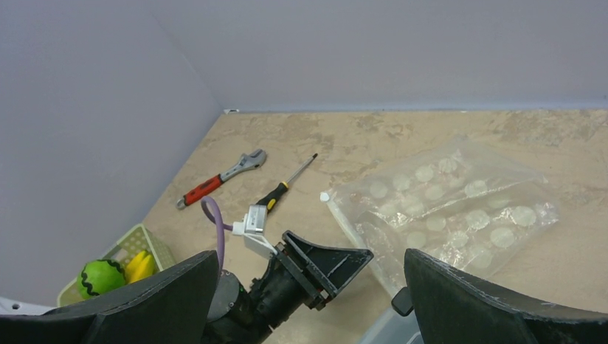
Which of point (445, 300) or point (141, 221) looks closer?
point (445, 300)

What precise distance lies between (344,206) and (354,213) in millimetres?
28

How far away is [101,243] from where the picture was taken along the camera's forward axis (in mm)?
778

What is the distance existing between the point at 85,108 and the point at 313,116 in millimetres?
522

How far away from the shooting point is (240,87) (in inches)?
35.55

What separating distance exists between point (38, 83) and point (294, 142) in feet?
1.76

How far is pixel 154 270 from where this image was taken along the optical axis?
0.67 m

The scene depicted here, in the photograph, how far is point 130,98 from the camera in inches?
31.62

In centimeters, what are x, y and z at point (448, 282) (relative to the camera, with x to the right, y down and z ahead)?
(4.4, 3.3, 9.5)

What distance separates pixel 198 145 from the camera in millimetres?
955

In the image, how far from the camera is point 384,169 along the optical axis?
23.88 inches

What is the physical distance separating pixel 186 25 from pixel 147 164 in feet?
1.20

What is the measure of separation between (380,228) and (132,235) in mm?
506

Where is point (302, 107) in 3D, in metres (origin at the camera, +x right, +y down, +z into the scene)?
(-0.004, -0.168, 0.839)

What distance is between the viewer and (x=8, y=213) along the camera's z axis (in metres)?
0.64

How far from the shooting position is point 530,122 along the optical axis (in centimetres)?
53.8

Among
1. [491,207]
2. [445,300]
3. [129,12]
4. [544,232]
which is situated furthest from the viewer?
[129,12]

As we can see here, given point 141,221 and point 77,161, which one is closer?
point 77,161

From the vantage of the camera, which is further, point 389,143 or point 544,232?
point 389,143

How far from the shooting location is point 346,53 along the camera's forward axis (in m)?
0.66

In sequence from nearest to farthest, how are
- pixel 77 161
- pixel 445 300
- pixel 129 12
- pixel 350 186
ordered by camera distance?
pixel 445 300 < pixel 350 186 < pixel 77 161 < pixel 129 12

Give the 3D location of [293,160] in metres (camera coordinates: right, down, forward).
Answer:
(-0.024, -0.026, 0.733)

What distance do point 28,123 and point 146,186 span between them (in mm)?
281
